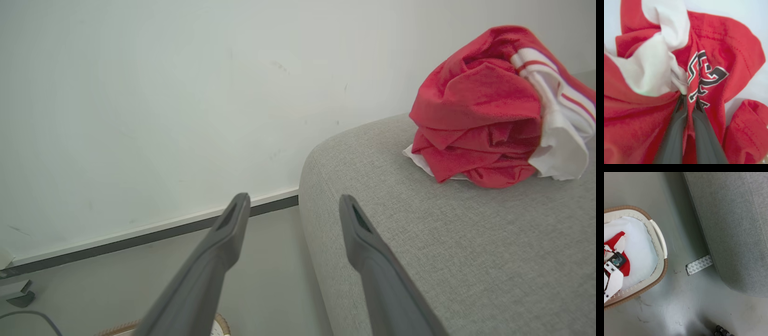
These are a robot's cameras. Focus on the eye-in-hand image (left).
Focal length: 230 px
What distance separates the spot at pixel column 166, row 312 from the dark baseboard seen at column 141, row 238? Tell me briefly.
approx 84.0 centimeters
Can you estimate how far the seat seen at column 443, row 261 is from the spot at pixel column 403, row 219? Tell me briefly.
About 5.2 centimeters, straight-line.
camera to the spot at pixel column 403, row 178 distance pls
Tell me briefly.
It's 25.5 centimeters away.
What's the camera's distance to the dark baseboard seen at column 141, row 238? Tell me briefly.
73.5 centimeters from the camera.
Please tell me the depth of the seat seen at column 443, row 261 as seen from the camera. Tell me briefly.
Maybe 17.7 centimeters.
